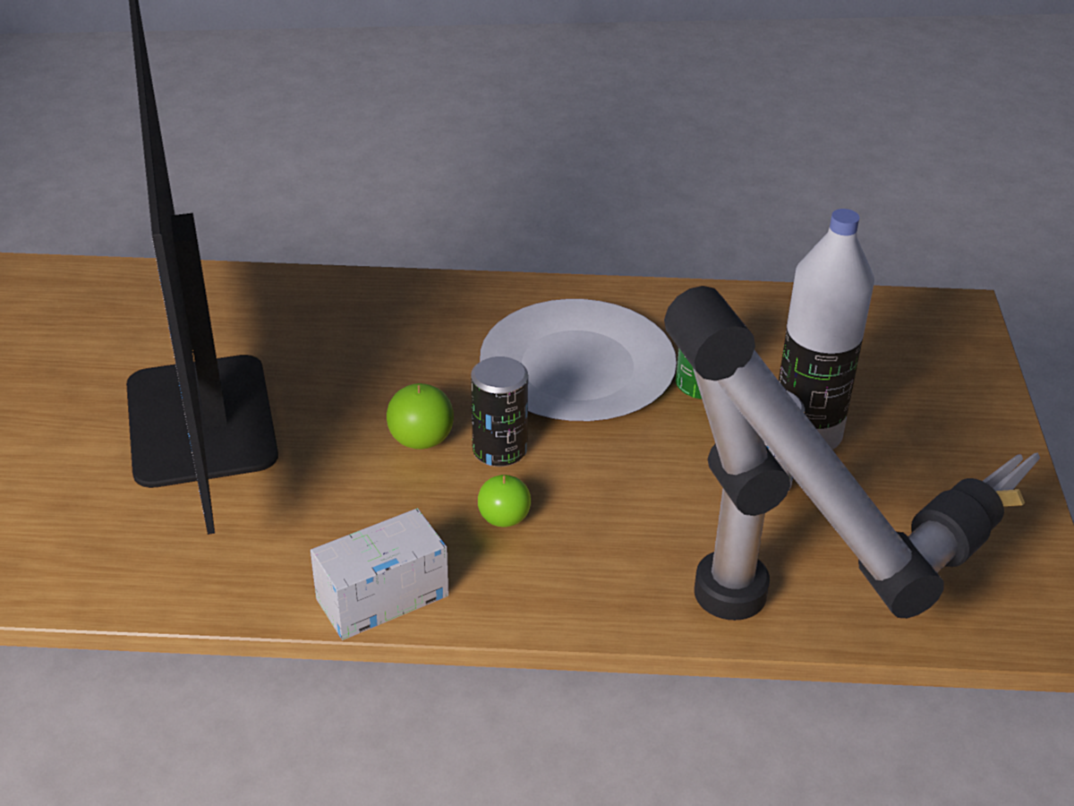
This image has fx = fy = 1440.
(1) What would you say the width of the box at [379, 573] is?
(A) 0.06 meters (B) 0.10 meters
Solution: (B)
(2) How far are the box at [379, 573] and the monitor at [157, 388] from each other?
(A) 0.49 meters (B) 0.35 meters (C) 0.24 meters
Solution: (A)
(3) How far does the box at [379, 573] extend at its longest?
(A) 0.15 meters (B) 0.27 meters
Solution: (A)
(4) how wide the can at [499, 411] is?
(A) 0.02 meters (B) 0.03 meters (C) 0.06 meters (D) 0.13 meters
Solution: (C)
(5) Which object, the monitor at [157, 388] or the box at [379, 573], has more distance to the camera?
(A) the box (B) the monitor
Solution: (B)
